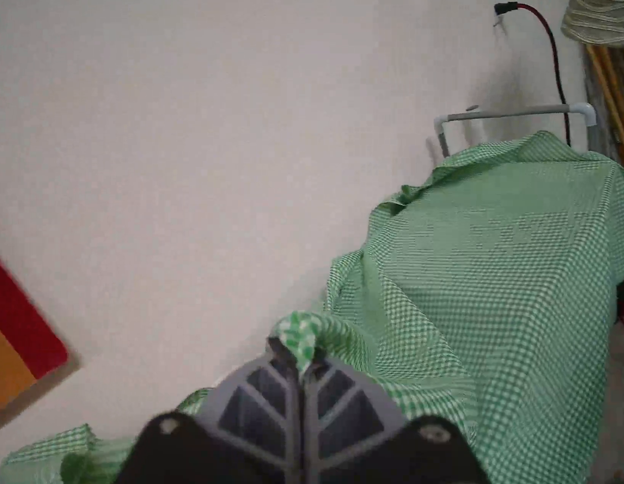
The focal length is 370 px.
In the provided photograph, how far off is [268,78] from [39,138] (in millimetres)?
300

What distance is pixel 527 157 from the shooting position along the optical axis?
0.567 meters

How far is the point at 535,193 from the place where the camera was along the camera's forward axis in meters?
0.465

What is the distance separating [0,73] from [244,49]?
29.2 centimetres

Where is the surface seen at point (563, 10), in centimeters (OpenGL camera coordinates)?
(91.8, 84.4, -119.2)

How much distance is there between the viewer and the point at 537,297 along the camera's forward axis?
0.320 m

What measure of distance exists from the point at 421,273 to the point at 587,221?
0.187 metres

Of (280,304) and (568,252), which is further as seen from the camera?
(280,304)

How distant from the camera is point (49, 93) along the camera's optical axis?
351mm

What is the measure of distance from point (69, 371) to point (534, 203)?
1.939 ft

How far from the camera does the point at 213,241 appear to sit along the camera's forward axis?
0.487 m

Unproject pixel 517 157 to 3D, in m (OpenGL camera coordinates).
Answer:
(0.330, 0.136, -0.581)

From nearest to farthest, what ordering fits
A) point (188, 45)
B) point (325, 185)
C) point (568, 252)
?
point (568, 252) → point (188, 45) → point (325, 185)

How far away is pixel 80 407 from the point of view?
0.399m

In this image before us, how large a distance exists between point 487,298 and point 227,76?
1.338 feet

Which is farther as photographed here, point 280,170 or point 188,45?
point 280,170

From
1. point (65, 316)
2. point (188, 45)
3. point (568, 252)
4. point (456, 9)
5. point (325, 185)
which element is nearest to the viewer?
point (568, 252)

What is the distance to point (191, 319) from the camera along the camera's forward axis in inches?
18.82

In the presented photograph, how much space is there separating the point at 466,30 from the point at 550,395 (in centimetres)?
80.0

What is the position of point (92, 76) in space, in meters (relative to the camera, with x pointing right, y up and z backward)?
(-0.239, 0.182, -0.377)

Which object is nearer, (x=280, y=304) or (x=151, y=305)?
(x=151, y=305)

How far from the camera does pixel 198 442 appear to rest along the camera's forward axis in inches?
2.89

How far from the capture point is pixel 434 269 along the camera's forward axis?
0.433 metres
